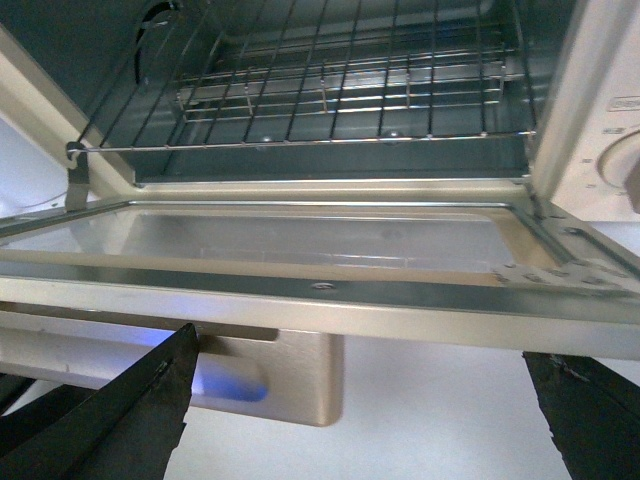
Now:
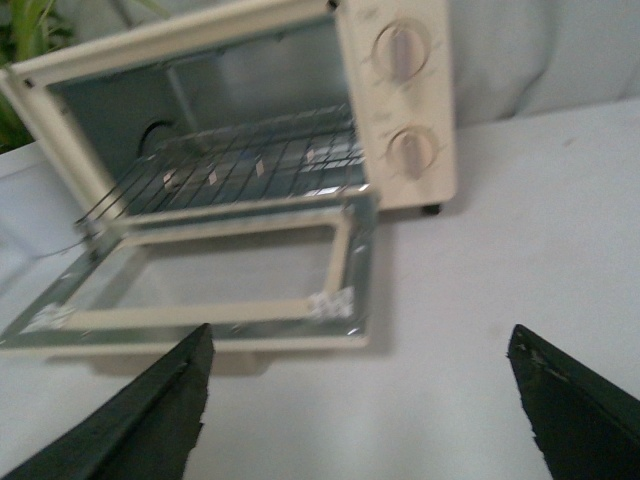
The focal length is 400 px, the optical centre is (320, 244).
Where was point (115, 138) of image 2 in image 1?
[96, 58]
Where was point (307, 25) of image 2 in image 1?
out of view
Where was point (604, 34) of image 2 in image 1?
out of view
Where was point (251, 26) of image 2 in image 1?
out of view
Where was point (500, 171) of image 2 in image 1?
out of view
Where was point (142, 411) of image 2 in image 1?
on the gripper
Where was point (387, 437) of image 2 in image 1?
out of view
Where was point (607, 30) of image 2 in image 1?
out of view
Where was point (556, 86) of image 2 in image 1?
out of view
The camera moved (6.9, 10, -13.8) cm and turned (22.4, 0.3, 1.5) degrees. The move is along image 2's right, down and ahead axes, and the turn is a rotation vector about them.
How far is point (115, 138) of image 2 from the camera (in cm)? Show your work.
Match in image 1: (96, 58)
Lens distortion: small
Without the rotation = (96, 58) rotated by (-22.4, -0.3, -1.5) degrees = (111, 231)
Disparity in y = 231 − 138 = 93 px
Pixels from centre = 231 − 244 = -13 px
Depth = (focal length × move down − pixels from centre × move ahead) ÷ disparity = (400 × 10 − (-13) × (-13.8)) ÷ 93 = (4000 − 179.4) ÷ 93 = 3820.6 ÷ 93 = 41.1 cm
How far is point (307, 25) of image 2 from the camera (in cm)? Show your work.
Match in image 1: out of view, so can't triangulate
Depth ≈ 27.8 cm
